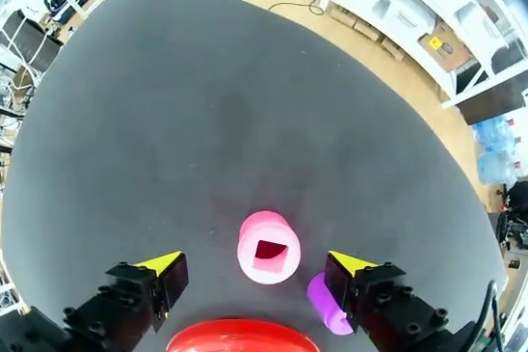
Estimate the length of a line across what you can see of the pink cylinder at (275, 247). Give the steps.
Real size ≈ 3.3 cm
Edges: (238, 247), (300, 247)
Size in the image = 300 − 238 = 62 px
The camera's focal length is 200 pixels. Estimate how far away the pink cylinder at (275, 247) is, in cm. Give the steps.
Depth = focal length × real size ÷ size in the image = 200 × 3.3 ÷ 62 = 10.6 cm
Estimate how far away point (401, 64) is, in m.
0.911
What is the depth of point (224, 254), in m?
0.153
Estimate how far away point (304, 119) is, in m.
0.160
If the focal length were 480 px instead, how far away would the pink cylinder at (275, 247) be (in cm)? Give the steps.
Depth = focal length × real size ÷ size in the image = 480 × 3.3 ÷ 62 = 25.5 cm
